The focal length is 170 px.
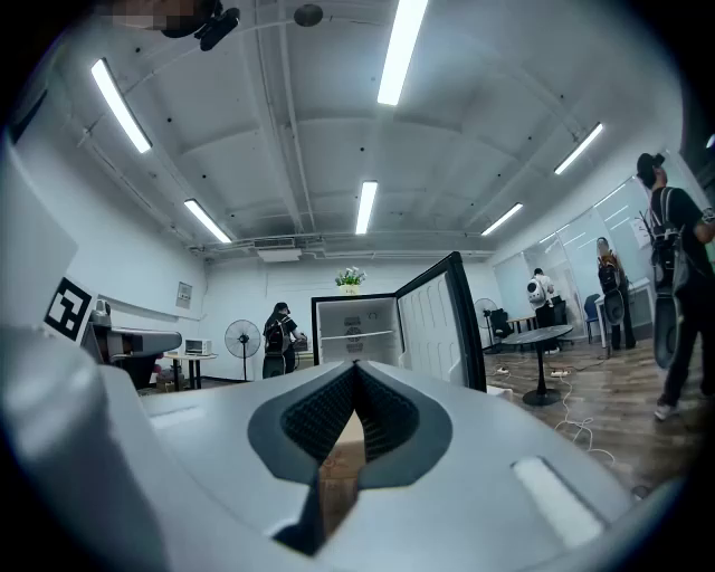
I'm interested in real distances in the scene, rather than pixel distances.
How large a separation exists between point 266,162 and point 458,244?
15.846 feet

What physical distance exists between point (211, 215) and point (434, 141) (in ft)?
14.181

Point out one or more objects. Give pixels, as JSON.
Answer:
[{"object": "fridge", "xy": [359, 330]}]

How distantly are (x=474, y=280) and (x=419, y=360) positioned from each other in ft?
15.481

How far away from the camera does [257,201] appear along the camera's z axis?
107.42 inches

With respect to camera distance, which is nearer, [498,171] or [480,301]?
[498,171]

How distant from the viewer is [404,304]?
27.61 inches

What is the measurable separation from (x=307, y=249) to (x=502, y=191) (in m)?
4.644

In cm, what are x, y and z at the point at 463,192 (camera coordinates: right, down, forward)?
(235.9, -203.0, 321.4)

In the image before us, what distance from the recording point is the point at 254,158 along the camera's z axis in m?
1.932

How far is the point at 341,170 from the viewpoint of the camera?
2.555m

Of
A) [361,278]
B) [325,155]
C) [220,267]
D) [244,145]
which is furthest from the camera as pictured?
[220,267]

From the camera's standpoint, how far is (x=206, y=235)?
115.94 inches

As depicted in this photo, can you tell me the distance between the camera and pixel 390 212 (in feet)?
12.365

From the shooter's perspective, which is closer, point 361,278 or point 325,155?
point 361,278

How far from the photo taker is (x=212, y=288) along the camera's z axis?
3.599 meters

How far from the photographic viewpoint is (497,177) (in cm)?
269.0

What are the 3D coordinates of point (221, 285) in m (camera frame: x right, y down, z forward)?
(-3.530, 0.083, 3.657)
